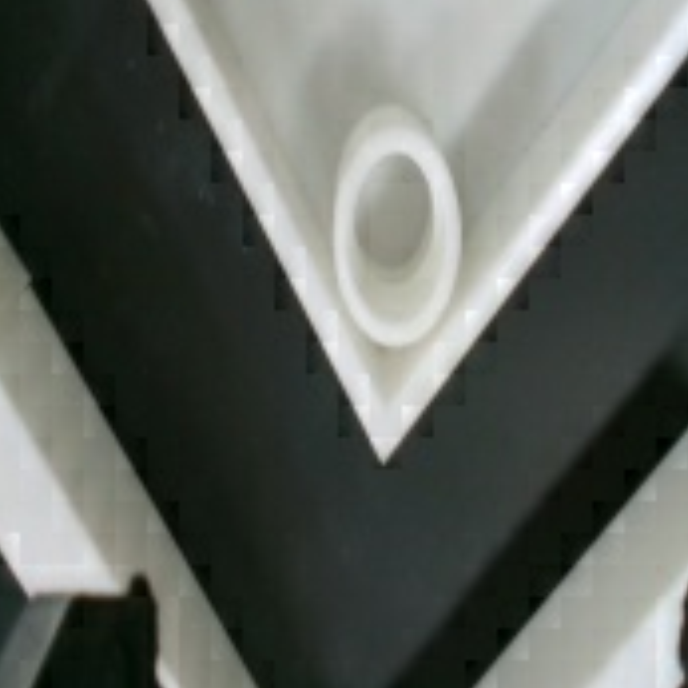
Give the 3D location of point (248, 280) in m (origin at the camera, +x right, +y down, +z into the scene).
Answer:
(-0.028, -0.011, 0.188)

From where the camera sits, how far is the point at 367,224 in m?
0.176

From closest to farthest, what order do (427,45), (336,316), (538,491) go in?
(336,316) < (427,45) < (538,491)

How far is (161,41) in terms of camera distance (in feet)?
0.575

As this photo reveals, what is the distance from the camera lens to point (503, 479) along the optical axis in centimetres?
19.9

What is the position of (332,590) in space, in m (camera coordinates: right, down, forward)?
(-0.004, 0.045, 0.207)

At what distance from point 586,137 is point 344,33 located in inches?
2.67

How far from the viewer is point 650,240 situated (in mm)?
185

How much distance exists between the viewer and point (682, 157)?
0.181 meters

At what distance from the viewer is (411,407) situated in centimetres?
16.1

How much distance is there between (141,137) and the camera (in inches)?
7.09

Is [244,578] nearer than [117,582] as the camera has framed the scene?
No

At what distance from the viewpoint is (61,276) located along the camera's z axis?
7.39 inches

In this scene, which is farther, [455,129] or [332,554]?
[332,554]

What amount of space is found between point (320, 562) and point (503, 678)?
63mm

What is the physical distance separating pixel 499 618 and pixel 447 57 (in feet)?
0.343

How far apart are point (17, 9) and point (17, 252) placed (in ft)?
0.127

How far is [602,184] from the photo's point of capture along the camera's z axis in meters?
0.182

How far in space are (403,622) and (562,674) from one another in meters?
0.050

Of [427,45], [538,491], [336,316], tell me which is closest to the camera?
[336,316]

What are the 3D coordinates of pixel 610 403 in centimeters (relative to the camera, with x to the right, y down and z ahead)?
(8.4, 1.1, 19.5)

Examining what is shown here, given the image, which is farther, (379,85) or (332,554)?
(332,554)
